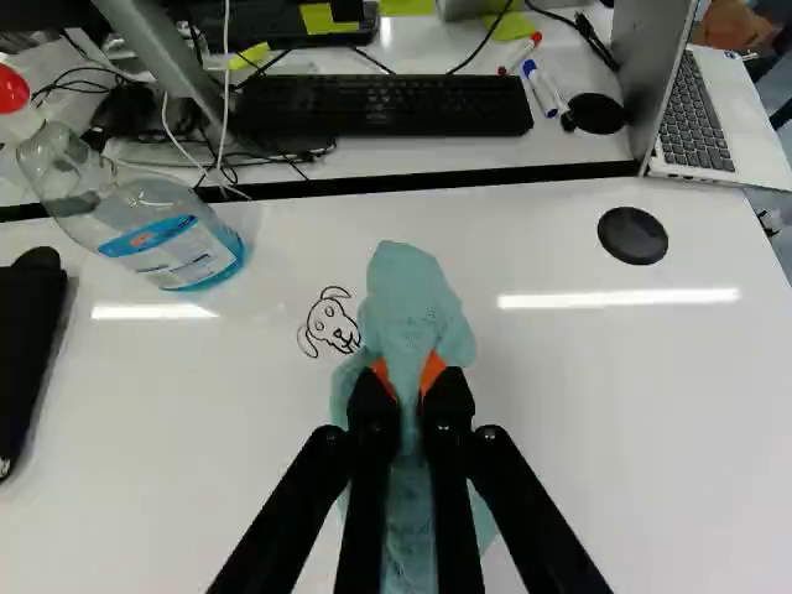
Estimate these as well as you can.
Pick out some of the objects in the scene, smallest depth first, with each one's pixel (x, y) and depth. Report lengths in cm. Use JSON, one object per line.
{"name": "yellow sticky note", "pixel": [317, 19], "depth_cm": 38.9}
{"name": "black round disc", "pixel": [630, 234], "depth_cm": 39.1}
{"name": "black keyboard", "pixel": [691, 134], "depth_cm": 42.4}
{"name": "black keyboard", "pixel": [272, 105], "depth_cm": 43.5}
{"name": "silver laptop", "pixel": [696, 113], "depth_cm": 43.6}
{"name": "black round disc", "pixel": [594, 113], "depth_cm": 45.5}
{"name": "whiteboard marker", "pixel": [542, 94], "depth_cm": 45.7}
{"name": "whiteboard marker", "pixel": [546, 79], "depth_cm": 46.1}
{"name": "yellow sticky note", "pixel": [254, 55], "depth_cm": 49.0}
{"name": "whiteboard marker", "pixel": [517, 56], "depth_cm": 49.3}
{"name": "black keyboard", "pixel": [280, 22], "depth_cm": 52.0}
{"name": "yellow sticky note", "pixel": [515, 25], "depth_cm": 52.6}

